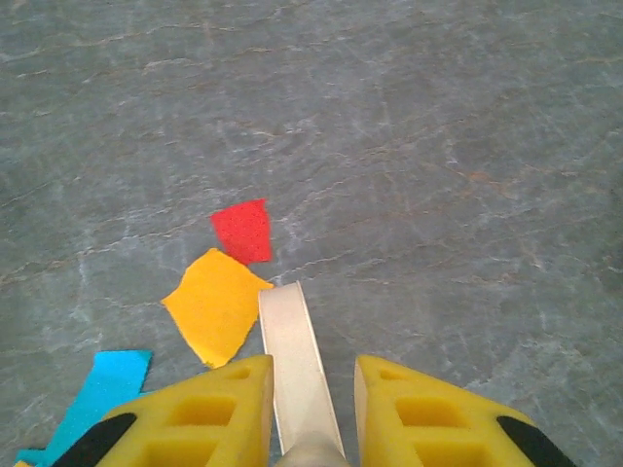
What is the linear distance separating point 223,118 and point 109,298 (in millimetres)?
160

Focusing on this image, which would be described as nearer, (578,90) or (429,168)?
(429,168)

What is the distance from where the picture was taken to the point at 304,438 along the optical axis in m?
0.143

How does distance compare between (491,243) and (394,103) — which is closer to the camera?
(491,243)

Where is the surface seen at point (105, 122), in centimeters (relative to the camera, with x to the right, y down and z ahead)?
(-16.7, -8.6, 30.1)

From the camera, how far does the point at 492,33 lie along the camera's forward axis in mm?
355

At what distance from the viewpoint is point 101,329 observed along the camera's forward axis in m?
0.250

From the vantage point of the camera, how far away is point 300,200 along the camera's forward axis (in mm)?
288

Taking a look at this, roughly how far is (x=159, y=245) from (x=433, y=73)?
0.271 meters

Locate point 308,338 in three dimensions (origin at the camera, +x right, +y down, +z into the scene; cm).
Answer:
(-0.3, 4.7, 16.6)

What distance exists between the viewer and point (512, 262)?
28.2 centimetres

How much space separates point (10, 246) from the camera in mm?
264

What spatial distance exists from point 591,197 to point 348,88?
217 millimetres

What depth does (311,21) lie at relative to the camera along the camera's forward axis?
34.7cm

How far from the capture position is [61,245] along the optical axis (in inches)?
10.50

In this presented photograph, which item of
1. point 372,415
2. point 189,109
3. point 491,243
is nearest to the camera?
point 372,415

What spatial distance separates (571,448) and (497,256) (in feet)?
0.428
